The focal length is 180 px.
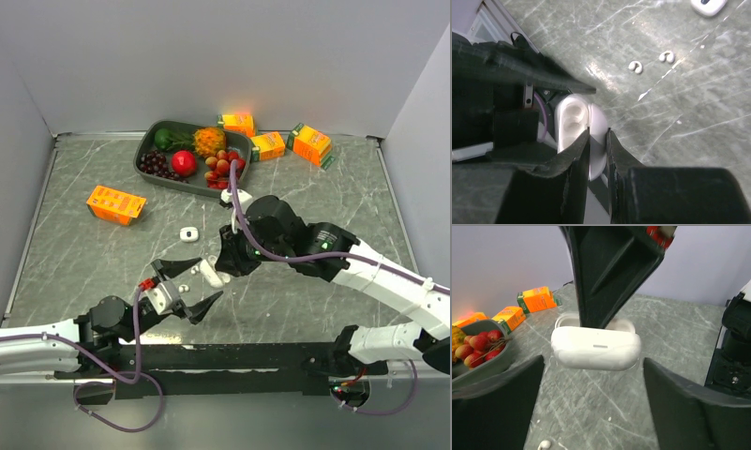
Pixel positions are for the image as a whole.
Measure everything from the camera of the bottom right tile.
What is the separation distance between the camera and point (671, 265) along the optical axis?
25.69 inches

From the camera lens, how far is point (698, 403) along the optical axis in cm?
6.1

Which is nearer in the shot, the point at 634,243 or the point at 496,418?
the point at 496,418

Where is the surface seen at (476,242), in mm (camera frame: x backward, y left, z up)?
(-601, 415, 323)

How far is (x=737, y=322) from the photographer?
1.124 ft

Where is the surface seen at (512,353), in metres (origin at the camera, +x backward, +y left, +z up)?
(-0.545, 0.263, -0.042)

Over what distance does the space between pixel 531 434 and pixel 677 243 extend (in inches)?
26.74

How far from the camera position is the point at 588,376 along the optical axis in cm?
43.8

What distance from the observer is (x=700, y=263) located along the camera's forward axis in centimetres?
59.7

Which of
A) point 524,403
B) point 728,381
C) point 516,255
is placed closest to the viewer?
point 524,403

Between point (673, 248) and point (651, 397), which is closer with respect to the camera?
point (651, 397)

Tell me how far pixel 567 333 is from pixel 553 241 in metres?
0.844

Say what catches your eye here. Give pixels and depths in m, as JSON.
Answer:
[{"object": "case", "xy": [596, 348], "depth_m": 0.126}]

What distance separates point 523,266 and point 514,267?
0.039 m

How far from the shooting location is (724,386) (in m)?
0.364

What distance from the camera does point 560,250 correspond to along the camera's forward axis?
86.5 cm

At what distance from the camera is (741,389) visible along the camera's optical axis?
13.76 inches

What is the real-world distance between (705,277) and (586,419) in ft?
1.944
